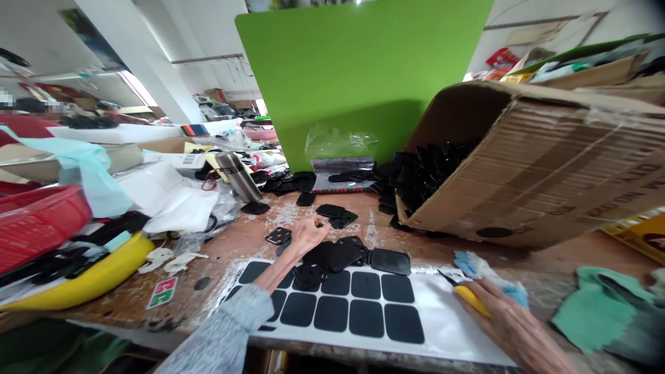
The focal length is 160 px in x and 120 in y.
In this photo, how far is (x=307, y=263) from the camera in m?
0.35

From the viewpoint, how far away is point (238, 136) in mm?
1103

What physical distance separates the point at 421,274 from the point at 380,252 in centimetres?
9.1

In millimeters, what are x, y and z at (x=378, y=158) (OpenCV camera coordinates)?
(176, -151, 675)

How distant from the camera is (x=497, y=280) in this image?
293 mm

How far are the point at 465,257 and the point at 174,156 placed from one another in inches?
37.01

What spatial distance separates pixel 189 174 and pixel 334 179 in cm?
50.5

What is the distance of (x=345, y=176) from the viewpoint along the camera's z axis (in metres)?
0.65

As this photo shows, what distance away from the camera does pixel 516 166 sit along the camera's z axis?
0.23 m

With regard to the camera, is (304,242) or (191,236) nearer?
(304,242)

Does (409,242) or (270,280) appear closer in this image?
(270,280)

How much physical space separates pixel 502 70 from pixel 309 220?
314.5cm

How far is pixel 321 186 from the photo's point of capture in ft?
2.02

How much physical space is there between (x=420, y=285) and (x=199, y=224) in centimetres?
57.1

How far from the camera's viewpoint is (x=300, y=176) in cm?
70.4

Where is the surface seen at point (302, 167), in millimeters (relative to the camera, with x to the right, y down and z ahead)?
(-140, -100, 676)

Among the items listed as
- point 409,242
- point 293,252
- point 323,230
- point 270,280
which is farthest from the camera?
point 409,242

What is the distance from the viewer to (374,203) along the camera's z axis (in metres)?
0.55

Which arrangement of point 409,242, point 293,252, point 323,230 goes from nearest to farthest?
1. point 293,252
2. point 323,230
3. point 409,242

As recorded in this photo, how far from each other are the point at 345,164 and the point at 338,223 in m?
0.32

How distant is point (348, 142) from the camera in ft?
1.98

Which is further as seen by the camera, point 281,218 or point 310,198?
point 310,198

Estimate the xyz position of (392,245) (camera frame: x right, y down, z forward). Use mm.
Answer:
(137, 194, 401)
